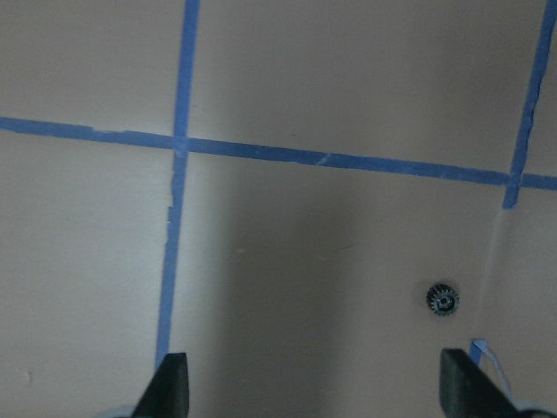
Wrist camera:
The spot at <24, 270> appears at a camera distance of 0.315 m.
From where the picture was taken, the spot at <307, 326> is about 0.319 m away.
The distance separating the spot at <424, 244> and the spot at <324, 104> is roughly 0.127 m.
